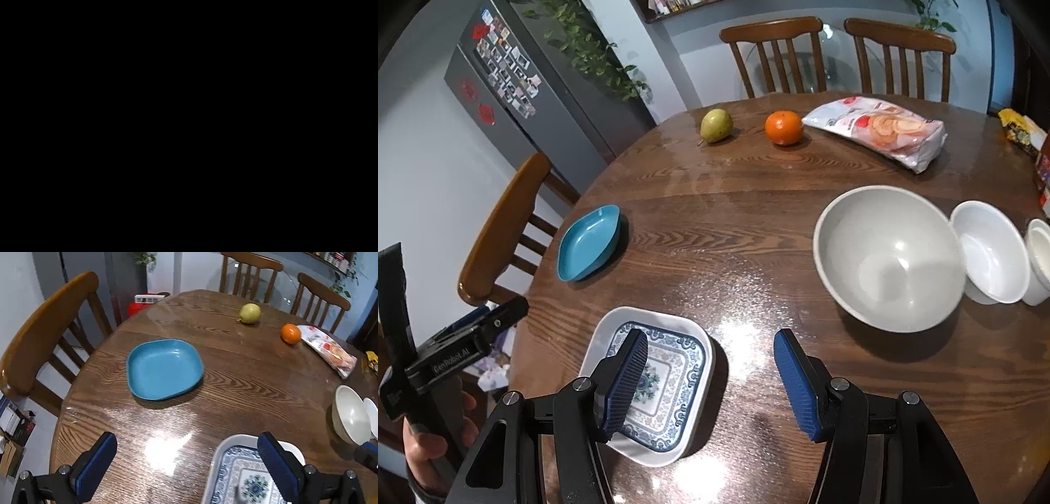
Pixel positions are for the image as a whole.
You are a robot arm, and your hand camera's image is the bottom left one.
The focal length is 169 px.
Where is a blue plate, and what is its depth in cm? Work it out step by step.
Location: (165, 369)
Edge pixels: (127, 376), (202, 362)
Span in the image = √((202 - 127)² + (376 - 362)²) = 76 px
True span ≈ 13.5 cm
Depth = focal length · true span / span in the image = 169 · 13.5 / 76 = 30.0 cm
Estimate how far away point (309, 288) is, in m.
0.734
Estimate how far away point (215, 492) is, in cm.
18.9
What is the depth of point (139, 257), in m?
0.931
